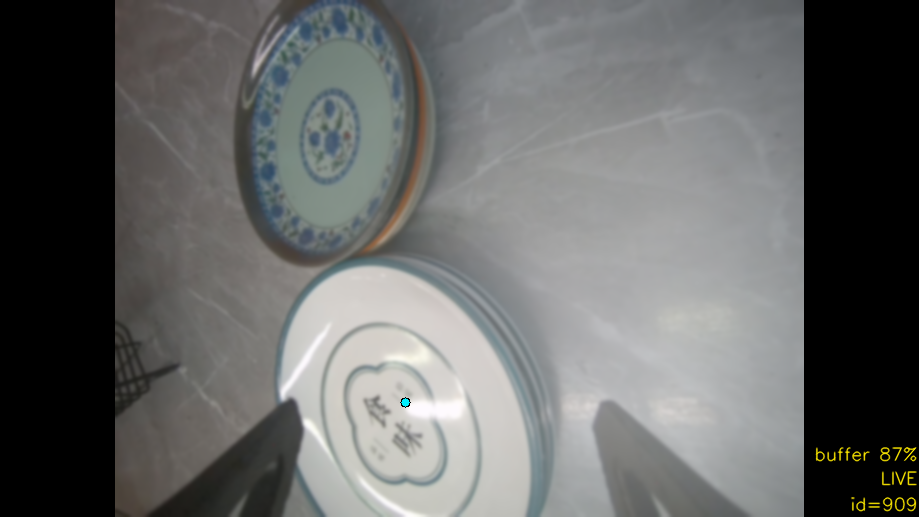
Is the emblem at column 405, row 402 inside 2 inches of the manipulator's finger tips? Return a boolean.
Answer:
false
